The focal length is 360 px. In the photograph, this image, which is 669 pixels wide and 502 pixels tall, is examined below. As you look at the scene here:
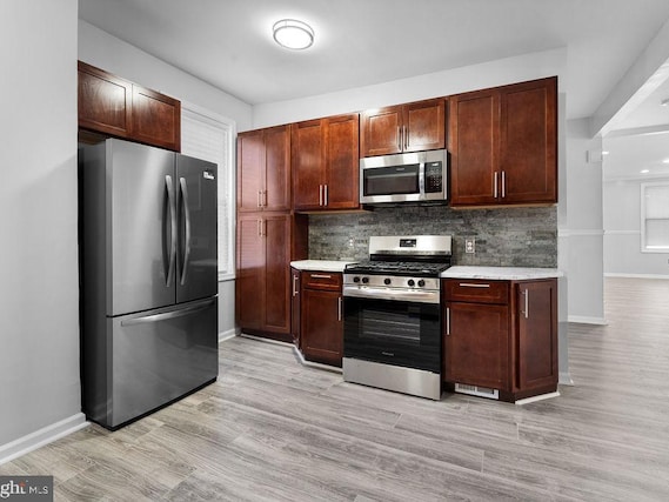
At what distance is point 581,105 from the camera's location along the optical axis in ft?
14.7

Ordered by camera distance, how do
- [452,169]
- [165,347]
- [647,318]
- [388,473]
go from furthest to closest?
[647,318], [452,169], [165,347], [388,473]

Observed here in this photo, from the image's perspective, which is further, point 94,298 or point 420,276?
point 420,276

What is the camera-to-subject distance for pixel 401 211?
3.72 meters

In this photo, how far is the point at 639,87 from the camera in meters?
3.26

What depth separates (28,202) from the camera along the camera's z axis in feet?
6.94

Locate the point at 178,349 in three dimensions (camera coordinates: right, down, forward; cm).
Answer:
(-116, 73, 270)

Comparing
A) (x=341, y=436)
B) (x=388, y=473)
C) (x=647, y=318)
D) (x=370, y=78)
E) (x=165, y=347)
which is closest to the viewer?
(x=388, y=473)

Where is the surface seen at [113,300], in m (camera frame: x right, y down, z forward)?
(-1.38, 0.31, 2.28)

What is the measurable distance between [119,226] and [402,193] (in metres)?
2.25

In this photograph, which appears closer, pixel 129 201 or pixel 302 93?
pixel 129 201

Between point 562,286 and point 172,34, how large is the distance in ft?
13.0

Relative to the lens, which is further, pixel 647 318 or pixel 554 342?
pixel 647 318

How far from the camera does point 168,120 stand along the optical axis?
315 centimetres

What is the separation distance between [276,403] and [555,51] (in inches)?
148

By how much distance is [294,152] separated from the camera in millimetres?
3952

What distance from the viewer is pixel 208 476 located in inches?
72.9

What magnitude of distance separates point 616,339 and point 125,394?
16.6ft

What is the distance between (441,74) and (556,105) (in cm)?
123

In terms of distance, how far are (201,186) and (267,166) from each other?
1.37 m

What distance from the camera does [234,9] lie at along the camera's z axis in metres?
2.67

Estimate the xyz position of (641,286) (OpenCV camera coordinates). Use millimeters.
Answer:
(7280, 835, 8164)

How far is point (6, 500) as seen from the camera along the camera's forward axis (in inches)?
69.1
